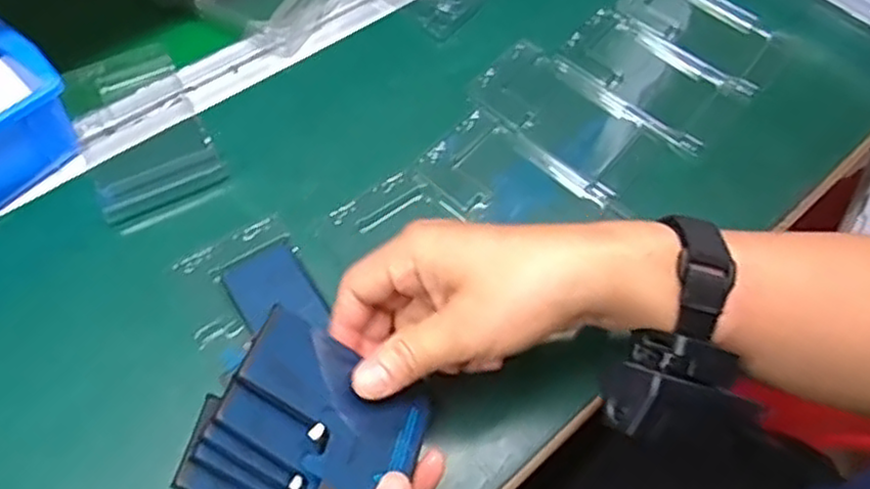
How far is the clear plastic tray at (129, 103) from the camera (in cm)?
45.1
